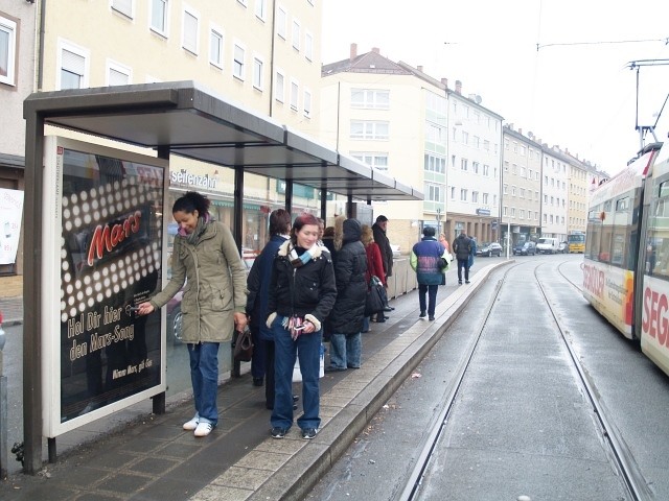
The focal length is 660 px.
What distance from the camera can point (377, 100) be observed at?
5794 centimetres

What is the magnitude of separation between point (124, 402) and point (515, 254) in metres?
66.1

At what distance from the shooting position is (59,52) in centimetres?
1800

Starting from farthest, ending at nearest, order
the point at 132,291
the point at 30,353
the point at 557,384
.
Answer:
the point at 557,384
the point at 132,291
the point at 30,353

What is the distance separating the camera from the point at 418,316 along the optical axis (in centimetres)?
1301

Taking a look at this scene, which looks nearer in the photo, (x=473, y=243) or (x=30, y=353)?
(x=30, y=353)

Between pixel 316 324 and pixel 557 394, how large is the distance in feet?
12.4

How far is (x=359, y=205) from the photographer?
1565 cm

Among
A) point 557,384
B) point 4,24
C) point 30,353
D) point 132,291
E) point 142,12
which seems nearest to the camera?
point 30,353

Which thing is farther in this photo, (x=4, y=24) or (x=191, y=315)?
(x=4, y=24)

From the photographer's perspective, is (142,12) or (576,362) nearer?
(576,362)

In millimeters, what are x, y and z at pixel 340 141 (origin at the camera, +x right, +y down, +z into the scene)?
(505, -9591, 57750)

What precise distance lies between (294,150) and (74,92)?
2729 millimetres

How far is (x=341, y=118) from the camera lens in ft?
189

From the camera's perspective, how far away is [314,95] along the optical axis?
37.5 meters

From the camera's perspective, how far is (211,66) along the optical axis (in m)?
26.1

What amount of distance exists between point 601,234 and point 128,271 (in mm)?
11532

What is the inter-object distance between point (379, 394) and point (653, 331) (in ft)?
12.8

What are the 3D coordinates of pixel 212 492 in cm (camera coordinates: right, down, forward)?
(-71, 142, 385)

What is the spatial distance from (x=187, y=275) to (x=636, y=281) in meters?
7.53

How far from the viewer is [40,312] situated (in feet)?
13.4

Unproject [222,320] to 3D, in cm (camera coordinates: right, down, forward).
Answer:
(-85, 54, 499)

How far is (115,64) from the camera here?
2038 cm
